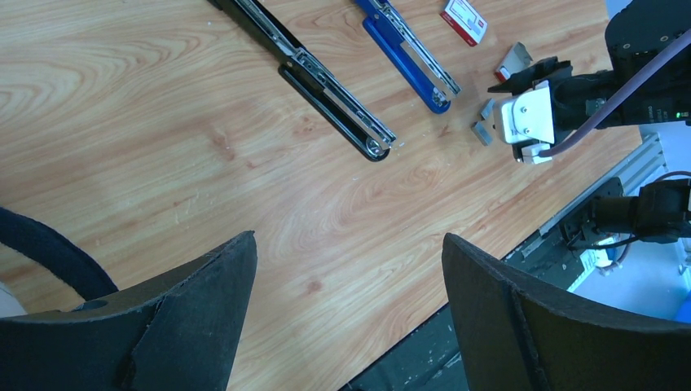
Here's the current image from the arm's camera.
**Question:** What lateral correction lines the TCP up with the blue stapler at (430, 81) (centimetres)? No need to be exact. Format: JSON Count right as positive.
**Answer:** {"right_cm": 10}

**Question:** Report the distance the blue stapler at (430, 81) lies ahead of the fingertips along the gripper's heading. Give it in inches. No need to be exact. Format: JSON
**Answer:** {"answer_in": 12}

